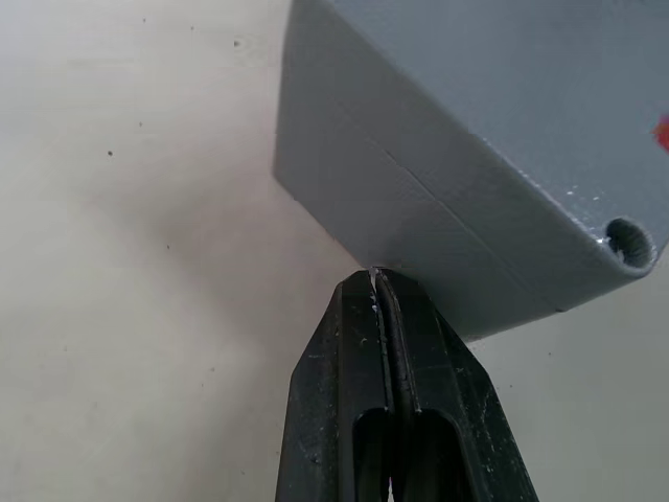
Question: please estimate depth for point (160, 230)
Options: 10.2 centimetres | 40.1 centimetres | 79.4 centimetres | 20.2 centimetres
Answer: 10.2 centimetres

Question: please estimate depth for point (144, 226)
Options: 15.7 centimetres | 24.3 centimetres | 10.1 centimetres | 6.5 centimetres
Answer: 10.1 centimetres

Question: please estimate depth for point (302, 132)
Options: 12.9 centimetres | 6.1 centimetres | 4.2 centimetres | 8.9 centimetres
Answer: 8.9 centimetres

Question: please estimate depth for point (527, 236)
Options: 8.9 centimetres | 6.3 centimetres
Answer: 6.3 centimetres

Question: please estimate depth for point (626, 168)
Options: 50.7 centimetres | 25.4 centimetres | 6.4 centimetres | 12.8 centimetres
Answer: 6.4 centimetres

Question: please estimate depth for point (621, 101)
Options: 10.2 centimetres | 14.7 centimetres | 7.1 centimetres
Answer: 7.1 centimetres

